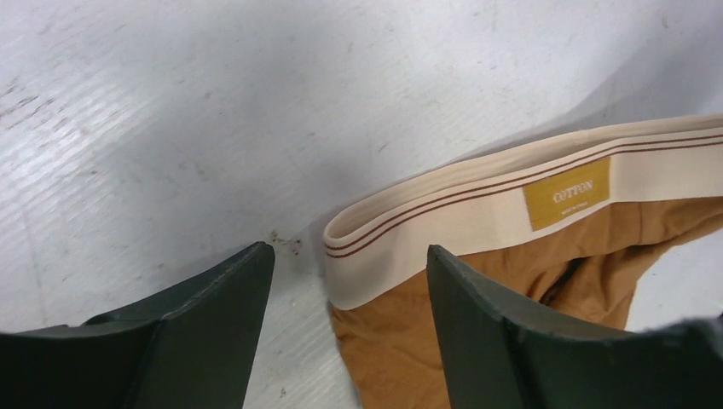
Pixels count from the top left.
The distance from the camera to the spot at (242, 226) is 14.5 cm.
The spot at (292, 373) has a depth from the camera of 17.4 cm.
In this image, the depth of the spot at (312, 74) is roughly 14.1 cm.
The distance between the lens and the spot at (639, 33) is 20.9 cm.
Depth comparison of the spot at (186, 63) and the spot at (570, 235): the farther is the spot at (570, 235).
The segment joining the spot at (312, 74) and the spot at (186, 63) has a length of 4.4 cm.
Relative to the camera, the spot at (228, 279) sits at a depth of 10.3 cm.
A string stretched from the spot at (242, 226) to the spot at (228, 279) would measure 4.5 cm.
